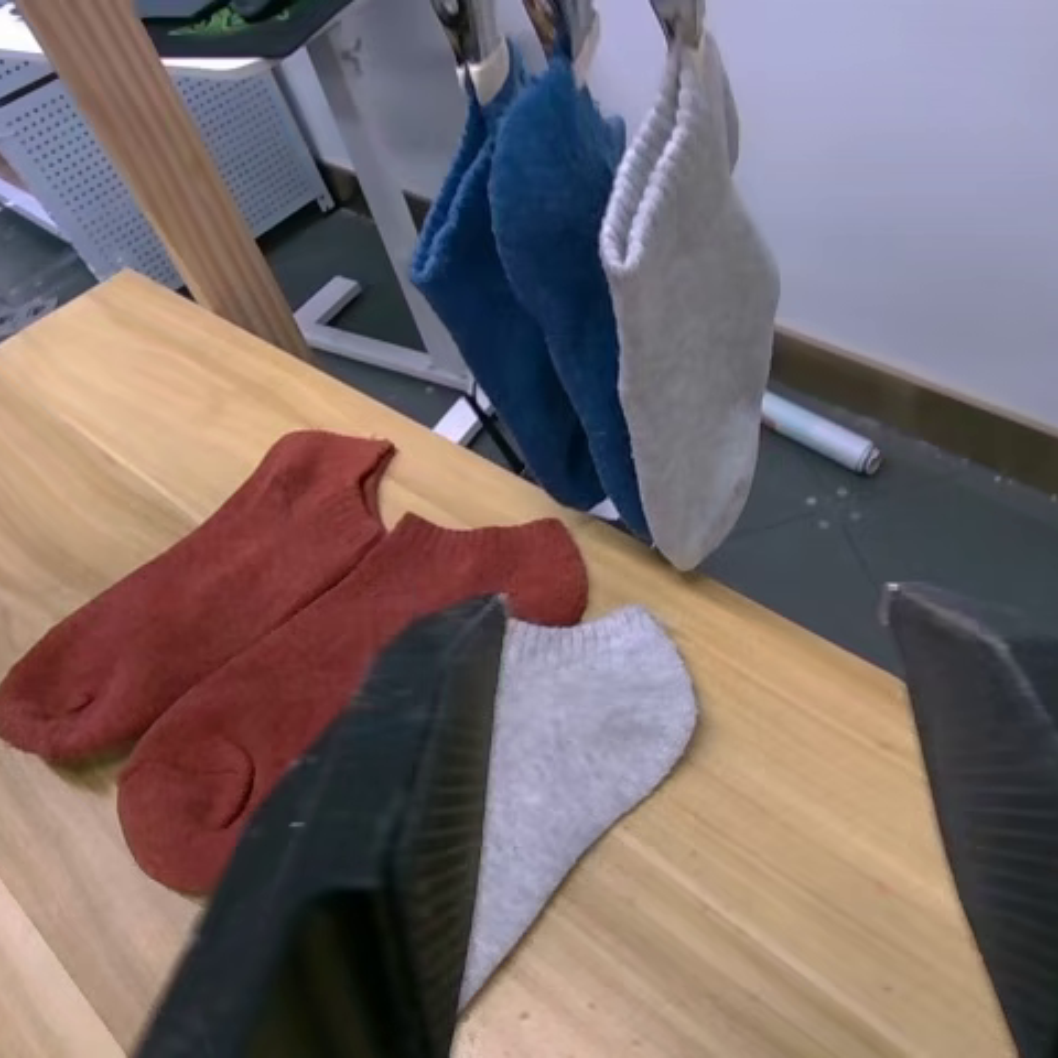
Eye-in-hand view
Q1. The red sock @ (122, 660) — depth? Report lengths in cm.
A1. Approximately 34.2 centimeters

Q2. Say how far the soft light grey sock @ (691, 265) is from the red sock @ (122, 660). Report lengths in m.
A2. Approximately 0.272 meters

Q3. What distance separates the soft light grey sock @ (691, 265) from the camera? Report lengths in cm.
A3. Approximately 24.9 centimeters

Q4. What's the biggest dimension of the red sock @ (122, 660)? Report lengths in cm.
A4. Approximately 19.1 centimeters

